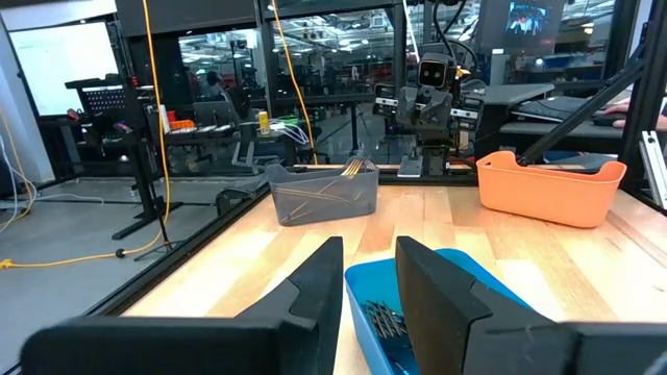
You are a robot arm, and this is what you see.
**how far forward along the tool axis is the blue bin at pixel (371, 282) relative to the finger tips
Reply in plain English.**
Projected onto the approach axis, the distance from the fingertips to the blue bin at pixel (371, 282) comes to 7.3 in.

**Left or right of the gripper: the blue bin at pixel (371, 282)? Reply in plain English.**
In the photo, the blue bin at pixel (371, 282) is found to the right of the gripper.

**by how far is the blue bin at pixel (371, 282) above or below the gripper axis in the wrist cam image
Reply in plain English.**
On the wrist cam picture, the blue bin at pixel (371, 282) is away from where the fingers aim, vertically, by 5.6 in down.

